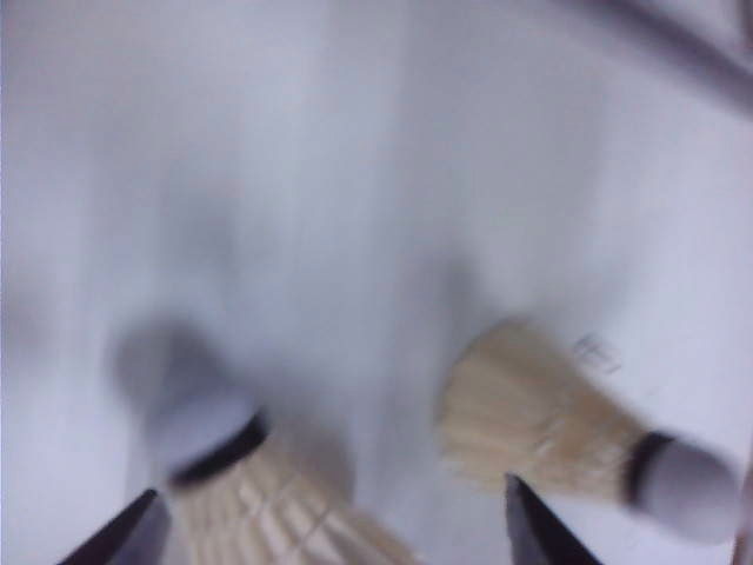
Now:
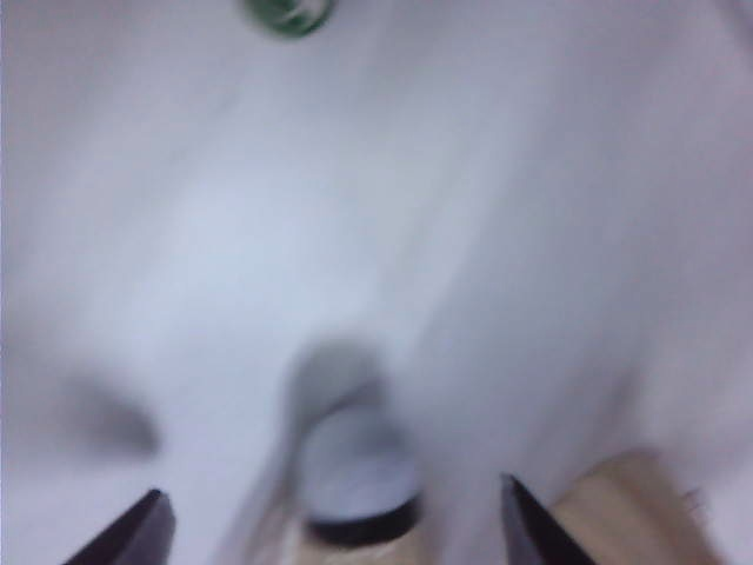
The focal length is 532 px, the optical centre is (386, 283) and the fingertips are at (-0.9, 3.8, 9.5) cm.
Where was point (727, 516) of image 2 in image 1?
[633, 348]
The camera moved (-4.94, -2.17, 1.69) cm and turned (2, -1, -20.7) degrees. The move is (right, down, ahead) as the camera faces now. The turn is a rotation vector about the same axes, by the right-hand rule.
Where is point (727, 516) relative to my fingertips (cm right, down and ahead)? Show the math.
Same point in image 1: (633, 348)
Lens distortion: small
Without the rotation = (633, 348) rotated by (-2, 1, 20.7) degrees = (603, 453)
Parallax in x = 603 - 727 = -124 px
Pixels from centre = 603 - 386 = 217 px
Depth = (focal length × move right - pixels from centre × move ahead) / parallax = (532 × (-4.94) - 217 × 1.69) / (-124) = (-2628.08 - 366.73) / (-124) = -2994.81 / (-124) = 24.2 cm
Right of the camera = (x - centre x) × depth / focal length = (727 - 386) × 24.2 / 532 = 15.5 cm
Down from the camera = (y - centre y) × depth / focal length = (516 - 283) × 24.2 / 532 = 10.6 cm
From the fingertips = (right, down, depth) - fingertips = (15.5, 10.6, 24.2) - (-0.9, 3.8, 9.5) = (16.4, 6.8, 14.7) cm
Would the fingertips close on that exact spot? no
